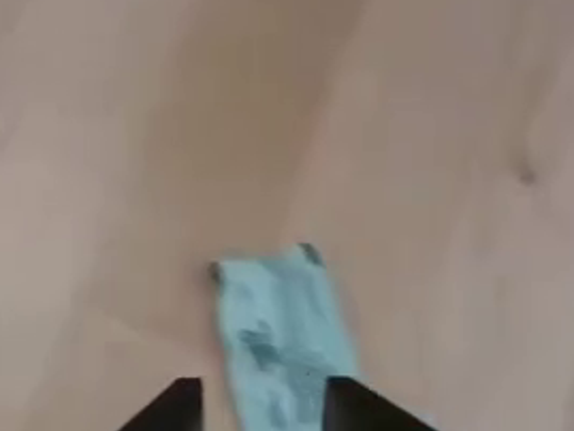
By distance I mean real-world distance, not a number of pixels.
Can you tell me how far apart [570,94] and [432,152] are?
51 mm

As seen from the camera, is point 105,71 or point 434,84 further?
point 434,84

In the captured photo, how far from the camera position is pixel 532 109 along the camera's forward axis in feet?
0.766

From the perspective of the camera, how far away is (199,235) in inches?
7.76

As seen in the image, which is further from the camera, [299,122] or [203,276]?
[299,122]

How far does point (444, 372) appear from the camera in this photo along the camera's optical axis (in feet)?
0.665

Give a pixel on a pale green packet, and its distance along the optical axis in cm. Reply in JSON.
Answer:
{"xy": [280, 355], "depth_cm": 19.1}

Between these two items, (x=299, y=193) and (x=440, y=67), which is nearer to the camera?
(x=299, y=193)

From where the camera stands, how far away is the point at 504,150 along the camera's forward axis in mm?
227

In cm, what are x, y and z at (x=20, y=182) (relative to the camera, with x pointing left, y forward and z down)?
(7.6, 18.9, -1.0)

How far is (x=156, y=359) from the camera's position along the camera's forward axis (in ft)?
0.603

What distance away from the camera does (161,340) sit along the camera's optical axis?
0.609ft

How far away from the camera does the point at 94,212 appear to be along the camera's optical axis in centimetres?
19.2

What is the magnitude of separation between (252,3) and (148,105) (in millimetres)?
48

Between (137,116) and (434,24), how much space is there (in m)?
0.100

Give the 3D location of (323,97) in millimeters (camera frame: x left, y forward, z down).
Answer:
(-10, 219, -35)

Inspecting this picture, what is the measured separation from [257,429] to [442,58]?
0.424 feet

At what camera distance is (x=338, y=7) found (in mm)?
230
